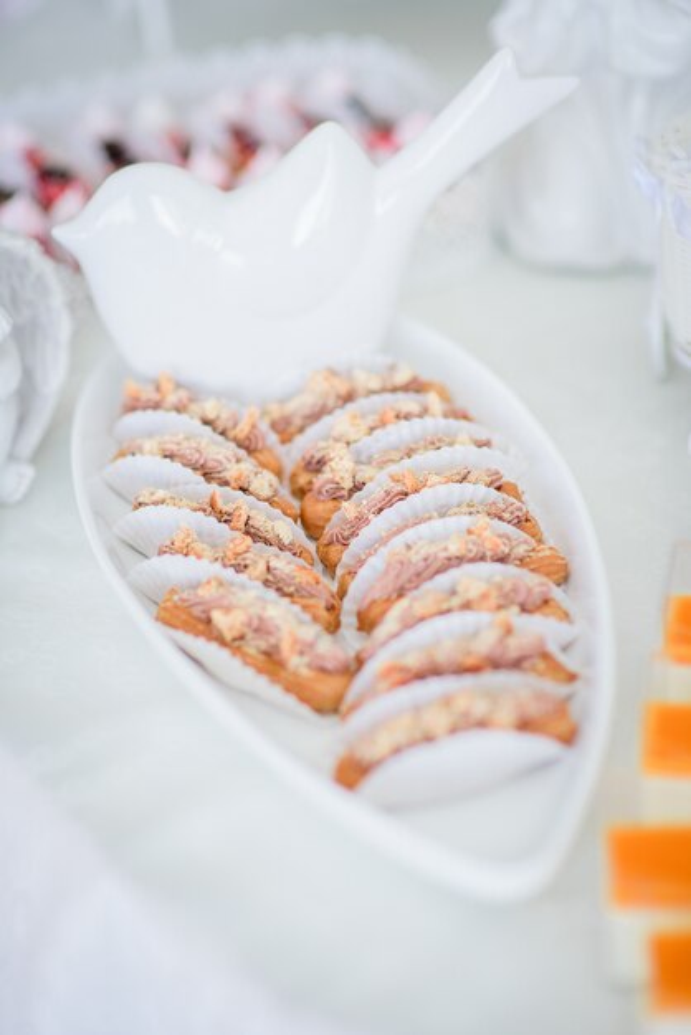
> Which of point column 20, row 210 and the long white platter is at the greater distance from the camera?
point column 20, row 210
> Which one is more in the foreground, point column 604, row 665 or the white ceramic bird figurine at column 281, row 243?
point column 604, row 665
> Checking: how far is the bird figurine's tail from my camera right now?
728 millimeters
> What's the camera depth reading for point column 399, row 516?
651 millimeters
